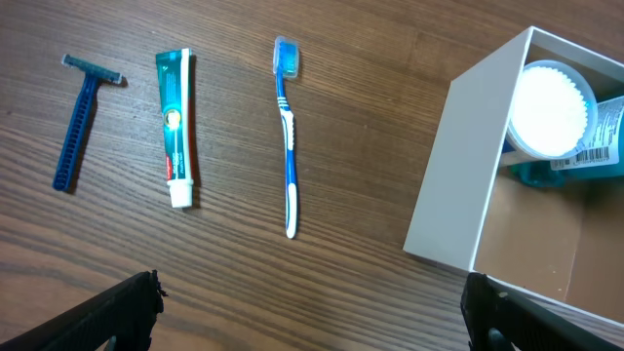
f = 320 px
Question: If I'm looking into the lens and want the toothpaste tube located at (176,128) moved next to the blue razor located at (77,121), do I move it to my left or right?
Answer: right

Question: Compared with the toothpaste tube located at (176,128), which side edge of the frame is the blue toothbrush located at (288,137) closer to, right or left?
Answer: right

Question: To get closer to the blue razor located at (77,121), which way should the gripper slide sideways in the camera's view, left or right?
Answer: left

